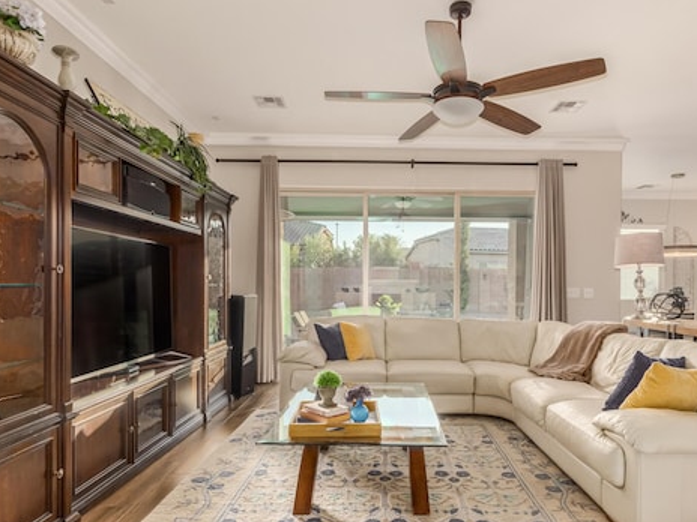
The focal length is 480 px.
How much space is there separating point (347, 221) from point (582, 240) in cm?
277

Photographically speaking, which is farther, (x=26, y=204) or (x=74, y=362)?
(x=74, y=362)

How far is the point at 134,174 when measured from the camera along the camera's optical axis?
120 inches

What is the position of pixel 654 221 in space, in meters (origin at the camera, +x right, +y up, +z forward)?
(5.34, 0.69, 8.07)

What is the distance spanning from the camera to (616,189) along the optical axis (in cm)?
546

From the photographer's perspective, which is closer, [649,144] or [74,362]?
[74,362]

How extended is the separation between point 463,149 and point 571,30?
2.38 metres

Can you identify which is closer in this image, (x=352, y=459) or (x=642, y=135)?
(x=352, y=459)

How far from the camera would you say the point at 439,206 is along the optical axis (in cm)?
567

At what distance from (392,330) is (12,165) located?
3.29 m

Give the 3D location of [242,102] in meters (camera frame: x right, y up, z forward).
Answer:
(-0.98, 1.49, 4.69)

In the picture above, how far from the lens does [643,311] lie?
395 cm

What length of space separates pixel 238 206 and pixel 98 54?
2303 mm

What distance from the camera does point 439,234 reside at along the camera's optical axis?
5.69 meters

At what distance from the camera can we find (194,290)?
403 cm

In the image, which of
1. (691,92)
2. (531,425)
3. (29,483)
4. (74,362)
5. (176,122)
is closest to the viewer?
(29,483)

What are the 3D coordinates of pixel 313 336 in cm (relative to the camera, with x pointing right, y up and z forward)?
(-32, -72, 452)

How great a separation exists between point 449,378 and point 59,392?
2761 mm

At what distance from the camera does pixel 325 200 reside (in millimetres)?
5742

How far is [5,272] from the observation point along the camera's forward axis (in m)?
2.03

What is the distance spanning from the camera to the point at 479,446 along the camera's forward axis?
3266mm

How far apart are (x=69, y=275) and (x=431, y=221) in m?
4.09

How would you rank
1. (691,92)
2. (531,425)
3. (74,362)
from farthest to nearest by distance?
1. (691,92)
2. (531,425)
3. (74,362)
